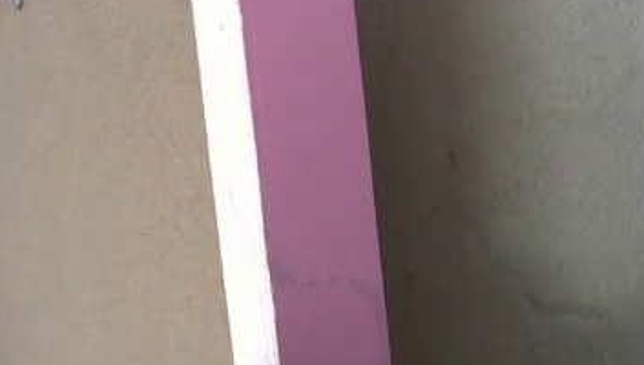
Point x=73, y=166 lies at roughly 24.9 cm from the camera.
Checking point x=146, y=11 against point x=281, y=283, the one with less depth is point x=281, y=283.
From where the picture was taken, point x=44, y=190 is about 27.2 cm away.
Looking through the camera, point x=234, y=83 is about 12.0 cm away.
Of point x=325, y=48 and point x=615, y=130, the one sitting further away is point x=615, y=130.
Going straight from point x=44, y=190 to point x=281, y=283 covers 18.1 cm.
